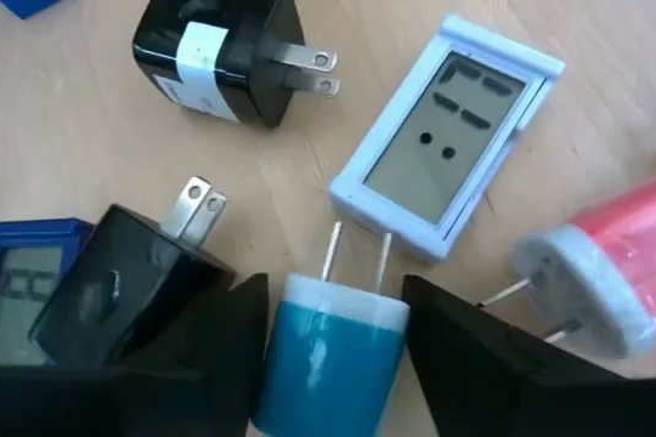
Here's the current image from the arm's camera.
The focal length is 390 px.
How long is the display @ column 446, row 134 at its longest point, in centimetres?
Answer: 4.5 cm
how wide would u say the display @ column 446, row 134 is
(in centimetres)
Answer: 2.2 cm
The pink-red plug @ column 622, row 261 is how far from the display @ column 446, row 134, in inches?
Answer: 1.9 in
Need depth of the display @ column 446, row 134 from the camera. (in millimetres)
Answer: 104 mm
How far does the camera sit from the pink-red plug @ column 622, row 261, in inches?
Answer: 2.9 in
